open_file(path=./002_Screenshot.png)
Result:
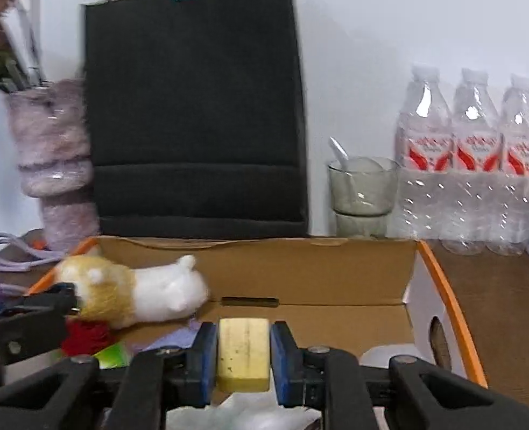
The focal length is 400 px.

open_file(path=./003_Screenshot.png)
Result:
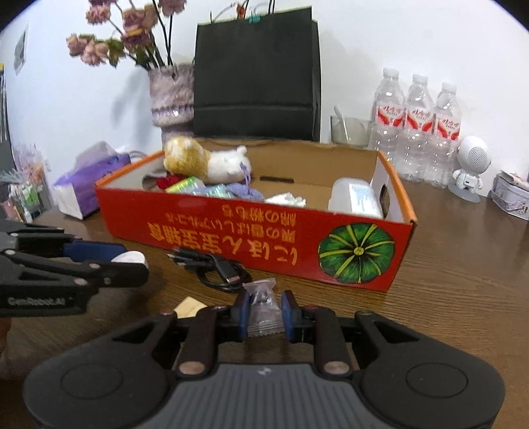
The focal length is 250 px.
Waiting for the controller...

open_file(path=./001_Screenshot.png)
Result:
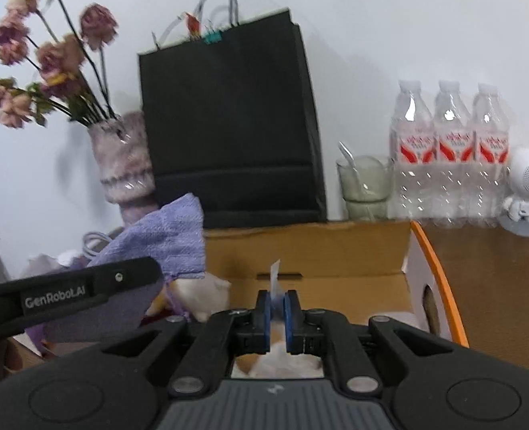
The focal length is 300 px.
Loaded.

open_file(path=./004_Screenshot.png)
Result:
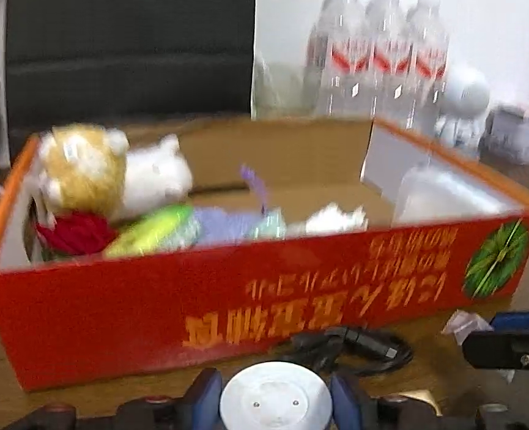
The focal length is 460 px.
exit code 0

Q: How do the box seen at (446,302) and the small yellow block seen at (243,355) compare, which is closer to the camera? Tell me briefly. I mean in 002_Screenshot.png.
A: The small yellow block.
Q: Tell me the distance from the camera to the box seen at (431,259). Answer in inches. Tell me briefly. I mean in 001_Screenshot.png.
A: Roughly 8.9 inches.
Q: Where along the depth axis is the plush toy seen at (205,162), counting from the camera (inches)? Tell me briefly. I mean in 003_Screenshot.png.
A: Roughly 13.6 inches from the viewpoint.
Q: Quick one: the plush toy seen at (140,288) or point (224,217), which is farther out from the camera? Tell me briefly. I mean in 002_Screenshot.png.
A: Probably point (224,217).
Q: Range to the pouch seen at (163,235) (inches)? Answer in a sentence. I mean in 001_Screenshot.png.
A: I'd say 7.6 inches.
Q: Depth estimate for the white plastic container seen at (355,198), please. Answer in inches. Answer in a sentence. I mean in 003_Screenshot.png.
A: That's 7.5 inches.
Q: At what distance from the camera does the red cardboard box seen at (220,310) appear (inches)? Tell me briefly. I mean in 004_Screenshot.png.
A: 8.1 inches, roughly.
